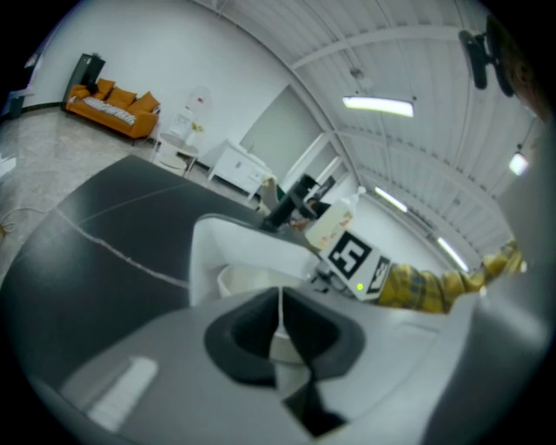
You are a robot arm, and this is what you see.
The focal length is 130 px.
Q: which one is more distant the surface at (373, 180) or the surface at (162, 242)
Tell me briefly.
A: That's the surface at (373, 180).
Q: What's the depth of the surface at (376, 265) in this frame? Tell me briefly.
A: Somewhere near 0.13 meters.
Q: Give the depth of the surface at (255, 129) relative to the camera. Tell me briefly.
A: Maybe 2.36 meters.
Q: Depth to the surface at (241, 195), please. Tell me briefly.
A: It's 2.68 meters away.
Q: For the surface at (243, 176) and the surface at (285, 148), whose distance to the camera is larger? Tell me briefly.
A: The surface at (285, 148) lies farther out.
